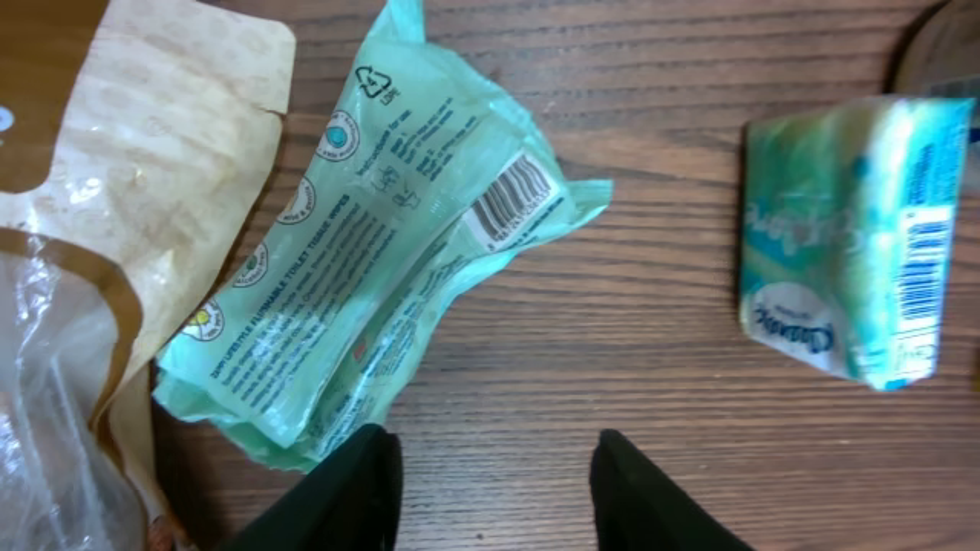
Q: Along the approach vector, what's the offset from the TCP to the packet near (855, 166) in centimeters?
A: 5.7
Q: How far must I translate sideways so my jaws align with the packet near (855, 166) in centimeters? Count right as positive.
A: 9.5
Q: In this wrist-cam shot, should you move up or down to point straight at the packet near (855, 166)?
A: up
